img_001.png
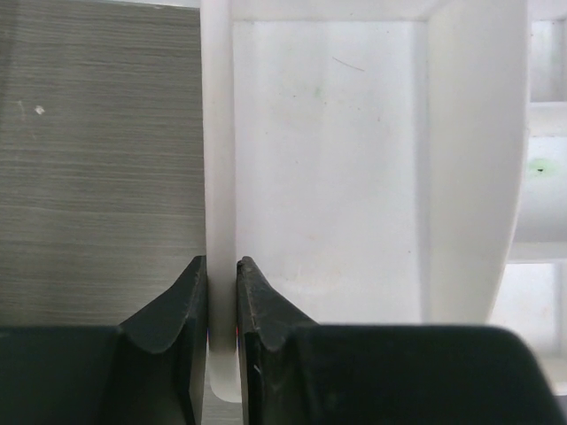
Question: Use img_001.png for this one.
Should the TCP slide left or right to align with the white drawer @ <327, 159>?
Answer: right

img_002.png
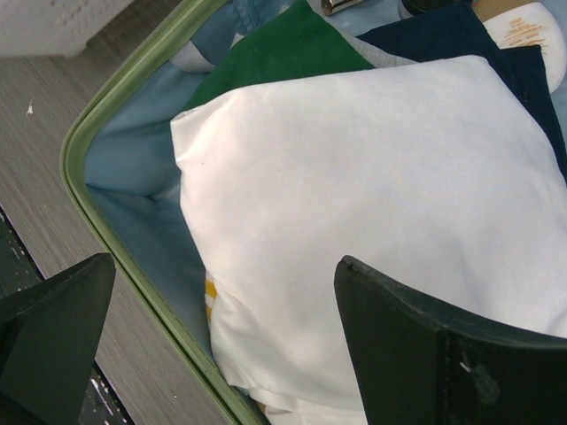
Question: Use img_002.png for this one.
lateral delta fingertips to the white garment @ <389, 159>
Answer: 10.0 centimeters to the right to line up with the white garment @ <389, 159>.

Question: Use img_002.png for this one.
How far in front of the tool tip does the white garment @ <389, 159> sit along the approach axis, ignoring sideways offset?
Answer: 9.2 centimeters.

